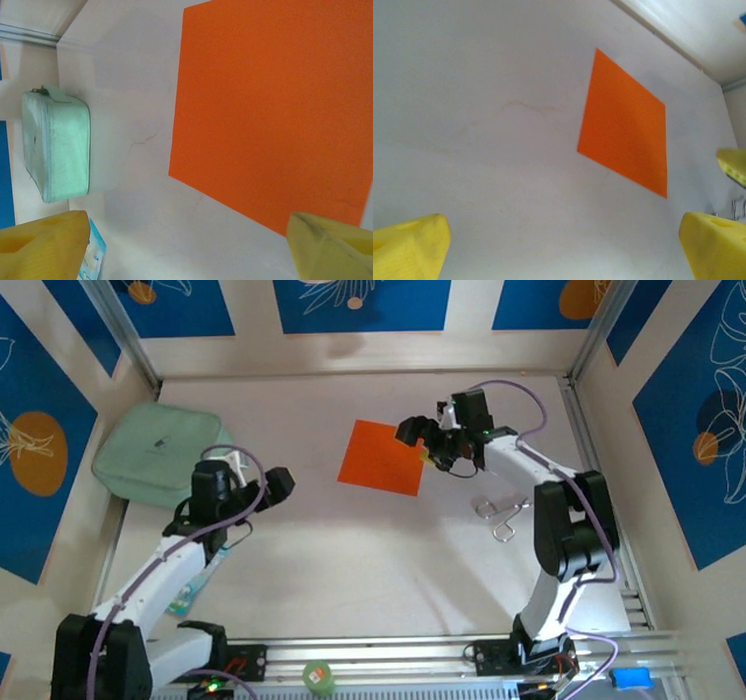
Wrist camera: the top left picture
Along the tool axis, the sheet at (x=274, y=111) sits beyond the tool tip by 0.107 meters.
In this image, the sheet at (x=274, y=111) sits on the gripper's right.
